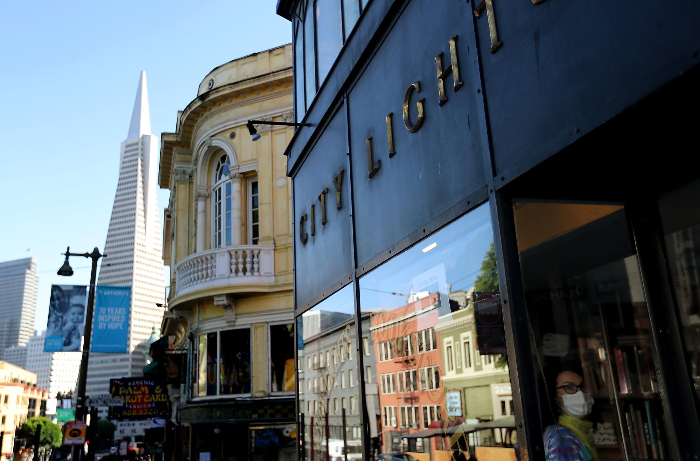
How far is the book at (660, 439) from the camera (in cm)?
435.9
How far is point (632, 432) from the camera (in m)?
4.562
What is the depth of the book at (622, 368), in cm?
464.1
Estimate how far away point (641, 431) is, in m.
4.512
